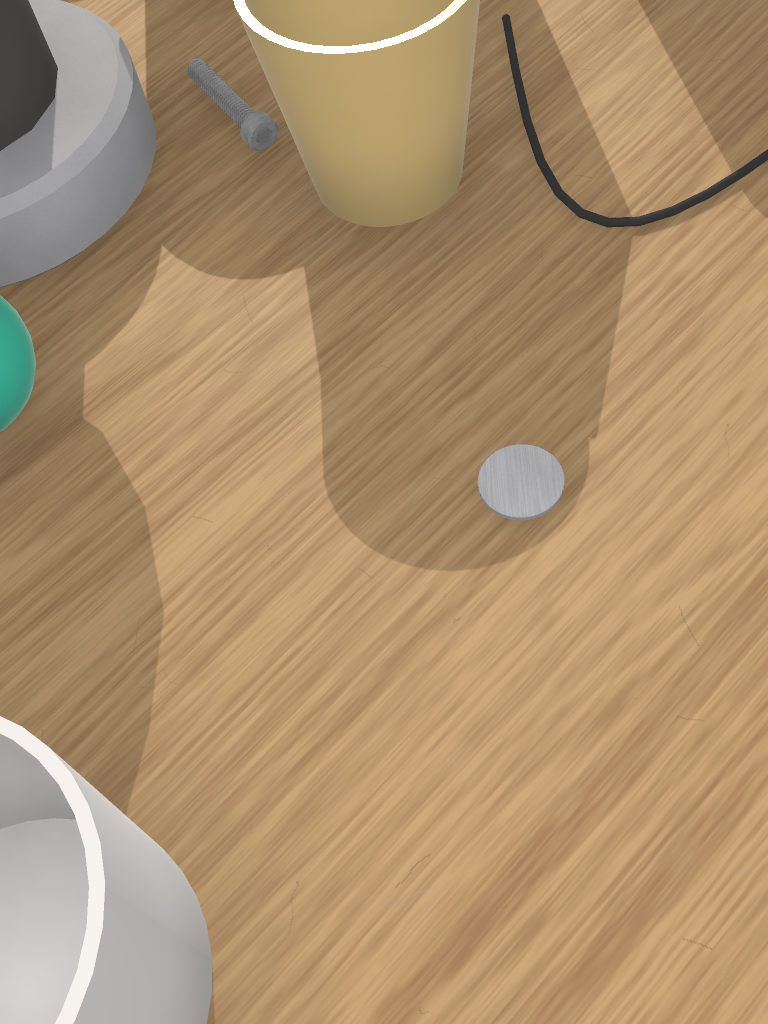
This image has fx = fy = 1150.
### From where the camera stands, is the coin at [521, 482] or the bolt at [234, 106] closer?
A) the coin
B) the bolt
A

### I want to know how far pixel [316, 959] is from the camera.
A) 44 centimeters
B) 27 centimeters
B

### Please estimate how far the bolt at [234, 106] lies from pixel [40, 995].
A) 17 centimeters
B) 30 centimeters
B

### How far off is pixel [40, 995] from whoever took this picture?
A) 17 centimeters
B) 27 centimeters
B

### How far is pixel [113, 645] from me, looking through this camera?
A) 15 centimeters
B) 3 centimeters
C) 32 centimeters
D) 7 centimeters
C

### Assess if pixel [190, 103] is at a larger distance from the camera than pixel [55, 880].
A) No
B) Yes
B

